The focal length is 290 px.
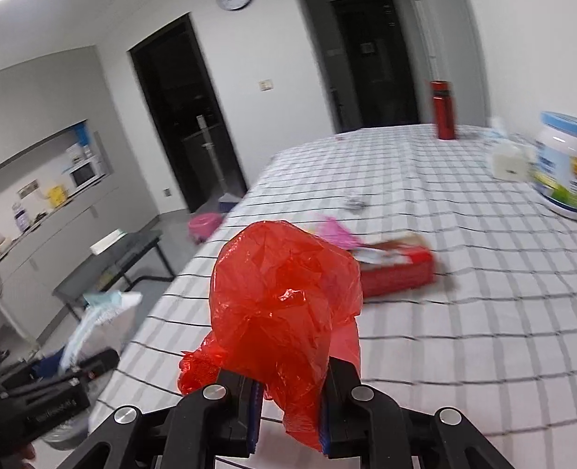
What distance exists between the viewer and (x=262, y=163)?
2.58 m

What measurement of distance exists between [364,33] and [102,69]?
3.06m

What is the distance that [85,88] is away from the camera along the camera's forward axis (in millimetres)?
2216

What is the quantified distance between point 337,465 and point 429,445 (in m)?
0.14

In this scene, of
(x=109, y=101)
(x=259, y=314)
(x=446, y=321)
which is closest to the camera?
(x=259, y=314)

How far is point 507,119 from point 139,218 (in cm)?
330.0

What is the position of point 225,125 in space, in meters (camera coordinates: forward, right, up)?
(2.460, -0.568, 1.010)

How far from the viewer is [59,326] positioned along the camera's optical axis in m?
1.81

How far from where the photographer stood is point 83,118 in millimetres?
2236

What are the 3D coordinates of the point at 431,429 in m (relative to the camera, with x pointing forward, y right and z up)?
(0.058, 0.040, -0.052)

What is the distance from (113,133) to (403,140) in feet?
9.84

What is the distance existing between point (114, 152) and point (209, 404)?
3301mm

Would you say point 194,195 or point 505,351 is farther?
point 194,195

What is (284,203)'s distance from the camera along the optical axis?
1.908 ft

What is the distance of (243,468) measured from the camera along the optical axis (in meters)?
0.16

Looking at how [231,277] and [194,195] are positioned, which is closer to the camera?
[231,277]

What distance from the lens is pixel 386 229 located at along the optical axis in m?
0.40

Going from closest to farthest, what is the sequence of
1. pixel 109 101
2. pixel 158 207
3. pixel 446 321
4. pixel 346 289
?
pixel 346 289, pixel 446 321, pixel 109 101, pixel 158 207

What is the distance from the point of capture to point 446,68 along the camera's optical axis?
1.59m

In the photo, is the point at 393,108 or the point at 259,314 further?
the point at 393,108

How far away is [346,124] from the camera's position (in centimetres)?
334.1

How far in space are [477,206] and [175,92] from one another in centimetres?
323.7

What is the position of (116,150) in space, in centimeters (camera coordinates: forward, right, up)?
(264.1, -185.0, 98.1)
